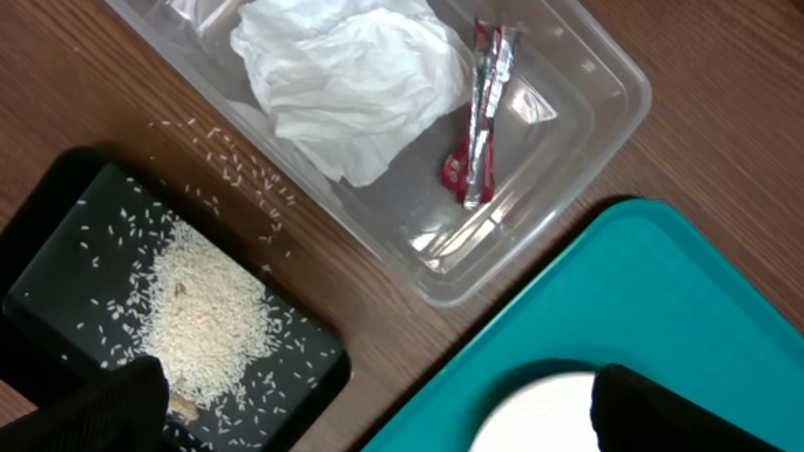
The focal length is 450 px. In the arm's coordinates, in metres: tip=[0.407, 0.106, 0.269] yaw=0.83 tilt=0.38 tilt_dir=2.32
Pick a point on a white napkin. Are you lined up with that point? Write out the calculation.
White napkin: at (358, 62)
Spot straight below the gripper: (372, 260)
Gap right in the picture ≈ -0.011 m
Gap up in the picture ≈ 0.132 m
Picture right, in the arm's axes = (cos(yaw), sin(yaw)) = (cos(0.83), sin(0.83)) = (0.675, 0.738)
Picture up, in the arm's axes = (-sin(yaw), cos(yaw)) = (-0.738, 0.675)
Move = gap right × picture right + gap up × picture up = -0.011 × (0.675, 0.738) + 0.132 × (-0.738, 0.675) = (-0.105, 0.081) m
New position = tip + move = (0.407, 0.106) + (-0.105, 0.081) = (0.302, 0.187) m
Length of the move = √((-0.105)² + 0.081²) = 0.133 m
Lined up (within 0.02 m)? 0.133 ≥ 0.02, so no
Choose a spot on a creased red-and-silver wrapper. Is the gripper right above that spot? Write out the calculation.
Creased red-and-silver wrapper: at (467, 169)
Spot straight below the gripper: (372, 260)
Gap right in the picture ≈ 0.070 m
Gap up in the picture ≈ 0.057 m
Picture right, in the arm's axes = (cos(yaw), sin(yaw)) = (cos(0.83), sin(0.83)) = (0.675, 0.738)
Picture up, in the arm's axes = (-sin(yaw), cos(yaw)) = (-0.738, 0.675)
Move = gap right × picture right + gap up × picture up = 0.070 × (0.675, 0.738) + 0.057 × (-0.738, 0.675) = (0.005, 0.090) m
New position = tip + move = (0.407, 0.106) + (0.005, 0.090) = (0.412, 0.196) m
Length of the move = √(0.005² + 0.090²) = 0.090 m
Lined up (within 0.02 m)? 0.090 ≥ 0.02, so no
